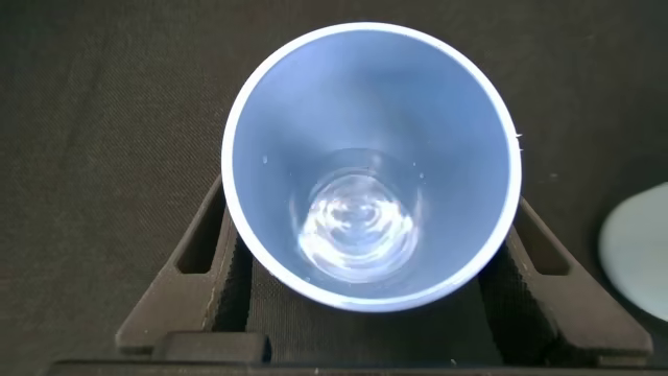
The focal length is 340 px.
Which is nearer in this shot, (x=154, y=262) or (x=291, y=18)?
(x=154, y=262)

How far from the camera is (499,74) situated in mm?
222

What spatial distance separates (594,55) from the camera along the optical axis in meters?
0.223

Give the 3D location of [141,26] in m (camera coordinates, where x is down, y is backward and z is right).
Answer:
(-0.129, -0.270, -0.150)

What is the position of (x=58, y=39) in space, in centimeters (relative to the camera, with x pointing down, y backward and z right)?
(-12.0, -27.1, -21.8)

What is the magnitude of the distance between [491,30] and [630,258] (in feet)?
0.541

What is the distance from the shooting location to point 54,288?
0.642ft

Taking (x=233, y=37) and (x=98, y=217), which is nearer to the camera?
(x=98, y=217)

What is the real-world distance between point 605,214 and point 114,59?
1.143 ft

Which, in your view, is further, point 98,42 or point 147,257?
point 98,42

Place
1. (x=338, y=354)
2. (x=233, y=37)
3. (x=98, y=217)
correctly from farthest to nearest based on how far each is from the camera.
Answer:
(x=233, y=37), (x=98, y=217), (x=338, y=354)

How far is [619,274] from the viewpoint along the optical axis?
6.61 inches

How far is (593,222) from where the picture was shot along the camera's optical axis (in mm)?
186

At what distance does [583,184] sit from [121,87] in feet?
1.032

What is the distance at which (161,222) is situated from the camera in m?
0.207

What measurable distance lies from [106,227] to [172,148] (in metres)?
0.063

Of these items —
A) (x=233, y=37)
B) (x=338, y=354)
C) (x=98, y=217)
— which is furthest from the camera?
(x=233, y=37)

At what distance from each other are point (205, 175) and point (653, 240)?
9.49 inches

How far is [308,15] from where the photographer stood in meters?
0.263

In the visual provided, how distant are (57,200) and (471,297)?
0.261 meters

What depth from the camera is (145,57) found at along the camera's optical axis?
256 millimetres

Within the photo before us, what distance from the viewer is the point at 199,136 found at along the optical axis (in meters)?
0.228

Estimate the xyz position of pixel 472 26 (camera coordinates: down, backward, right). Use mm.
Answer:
(-113, -237, 102)
